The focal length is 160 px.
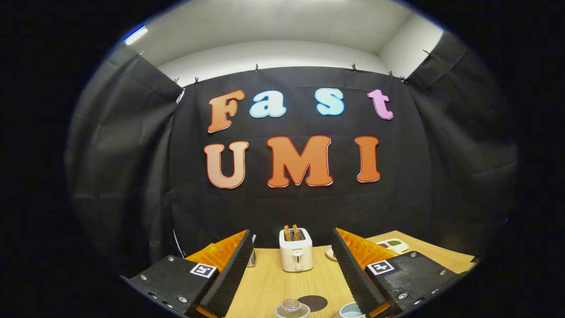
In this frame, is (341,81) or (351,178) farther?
(341,81)

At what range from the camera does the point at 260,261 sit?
52.6 centimetres

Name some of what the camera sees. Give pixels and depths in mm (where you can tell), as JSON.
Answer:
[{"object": "white cup", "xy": [350, 314]}, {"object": "dark round coaster", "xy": [314, 302]}, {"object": "bottle", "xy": [292, 313]}, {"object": "white toaster", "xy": [295, 249], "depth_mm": 437}, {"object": "wooden table", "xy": [269, 285]}]

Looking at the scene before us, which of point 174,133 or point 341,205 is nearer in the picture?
point 341,205

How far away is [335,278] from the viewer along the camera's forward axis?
359mm

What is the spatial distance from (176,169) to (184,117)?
16.32 inches

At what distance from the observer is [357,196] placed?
75.8 centimetres

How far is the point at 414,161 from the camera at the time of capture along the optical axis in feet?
2.571

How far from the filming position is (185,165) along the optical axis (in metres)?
0.840

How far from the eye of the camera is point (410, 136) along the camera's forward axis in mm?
825

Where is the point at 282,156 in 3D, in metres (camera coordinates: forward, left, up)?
(0.811, 0.003, 0.017)

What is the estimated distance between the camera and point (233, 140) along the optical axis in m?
0.859

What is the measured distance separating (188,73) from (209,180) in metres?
1.321

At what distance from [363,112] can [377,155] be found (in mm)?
327

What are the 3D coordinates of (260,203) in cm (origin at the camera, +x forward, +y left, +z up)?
(76.6, 11.7, -26.2)

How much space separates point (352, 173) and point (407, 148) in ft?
1.633

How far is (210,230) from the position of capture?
0.748 m

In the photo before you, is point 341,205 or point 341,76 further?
point 341,76
